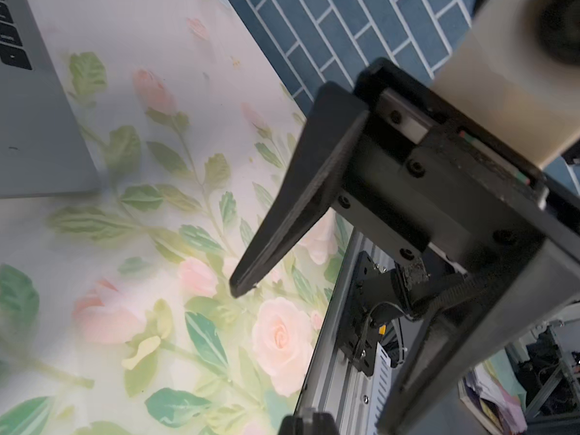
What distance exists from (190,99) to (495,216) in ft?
1.131

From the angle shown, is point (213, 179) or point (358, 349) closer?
point (213, 179)

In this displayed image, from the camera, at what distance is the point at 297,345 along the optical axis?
329 mm

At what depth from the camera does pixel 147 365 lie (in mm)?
221

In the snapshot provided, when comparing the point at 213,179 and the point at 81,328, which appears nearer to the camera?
the point at 81,328

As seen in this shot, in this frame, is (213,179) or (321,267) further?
(321,267)

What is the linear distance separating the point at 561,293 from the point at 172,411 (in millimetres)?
229

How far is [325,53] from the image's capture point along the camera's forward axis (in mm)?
598

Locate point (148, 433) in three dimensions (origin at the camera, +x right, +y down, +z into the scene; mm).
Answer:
(-89, 128, 204)

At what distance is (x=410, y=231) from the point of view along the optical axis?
149mm

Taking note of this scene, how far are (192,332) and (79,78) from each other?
215 millimetres

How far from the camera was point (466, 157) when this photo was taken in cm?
11.1

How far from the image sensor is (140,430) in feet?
0.661

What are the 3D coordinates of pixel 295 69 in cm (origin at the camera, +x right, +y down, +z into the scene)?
(1.1, -25.9, 62.6)

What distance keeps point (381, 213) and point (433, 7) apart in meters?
0.513

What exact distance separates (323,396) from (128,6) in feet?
1.435

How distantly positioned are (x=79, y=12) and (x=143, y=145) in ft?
0.426

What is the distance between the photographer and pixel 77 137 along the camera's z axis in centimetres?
25.1

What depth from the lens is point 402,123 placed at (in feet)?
0.407

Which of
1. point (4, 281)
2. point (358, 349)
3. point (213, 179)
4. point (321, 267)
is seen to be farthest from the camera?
point (321, 267)

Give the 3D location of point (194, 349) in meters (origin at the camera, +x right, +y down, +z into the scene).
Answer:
(-0.073, 0.096, 0.250)

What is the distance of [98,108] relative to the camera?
0.283m

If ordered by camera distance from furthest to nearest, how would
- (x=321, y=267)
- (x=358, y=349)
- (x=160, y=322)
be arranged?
(x=321, y=267) → (x=358, y=349) → (x=160, y=322)
